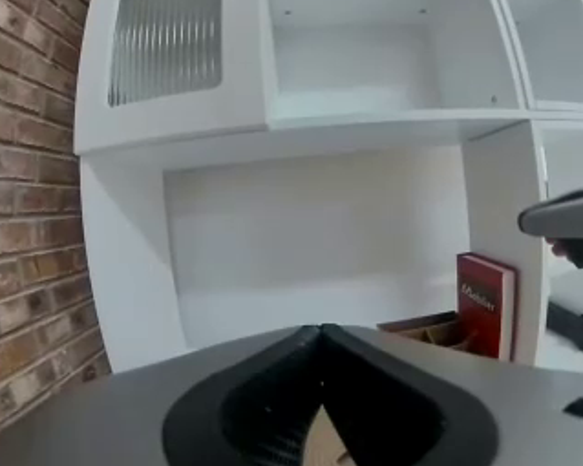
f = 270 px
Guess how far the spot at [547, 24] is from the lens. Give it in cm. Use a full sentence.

The spot at [547, 24] sits 38.1 centimeters from the camera.

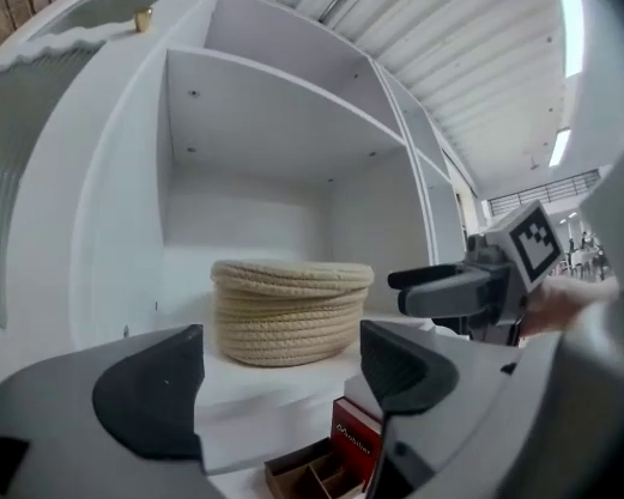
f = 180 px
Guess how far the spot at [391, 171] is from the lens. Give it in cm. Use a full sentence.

The spot at [391, 171] sits 32.7 centimeters from the camera.

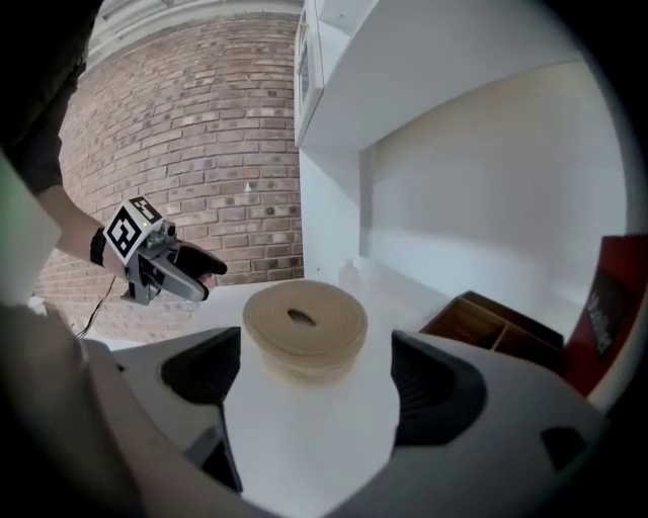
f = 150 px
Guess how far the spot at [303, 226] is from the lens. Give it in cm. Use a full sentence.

The spot at [303, 226] sits 55.5 centimeters from the camera.

